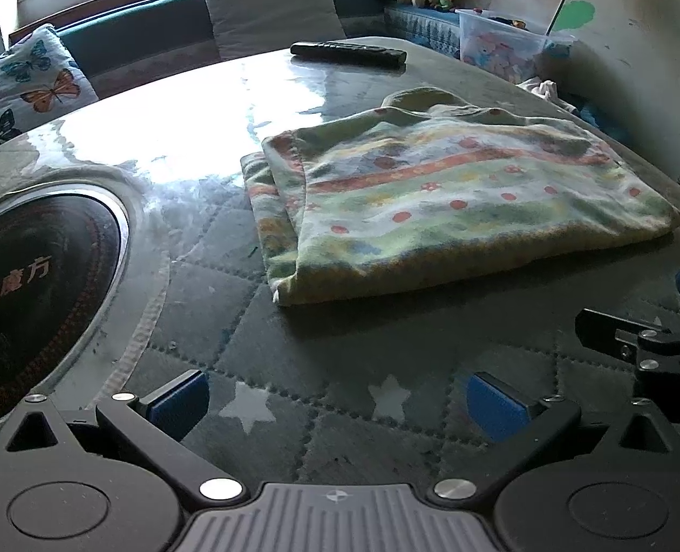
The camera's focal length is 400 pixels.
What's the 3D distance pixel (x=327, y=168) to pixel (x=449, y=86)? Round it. 28 centimetres
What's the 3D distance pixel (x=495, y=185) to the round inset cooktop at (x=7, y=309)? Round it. 33 centimetres
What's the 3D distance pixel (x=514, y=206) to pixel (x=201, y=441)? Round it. 20 centimetres
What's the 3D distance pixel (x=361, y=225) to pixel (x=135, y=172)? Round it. 21 centimetres
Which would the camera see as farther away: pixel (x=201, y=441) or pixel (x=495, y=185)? pixel (x=495, y=185)
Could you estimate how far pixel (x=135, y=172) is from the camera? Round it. 30 centimetres
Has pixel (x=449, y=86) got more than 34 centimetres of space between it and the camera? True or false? true
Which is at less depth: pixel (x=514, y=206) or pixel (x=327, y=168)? pixel (x=514, y=206)
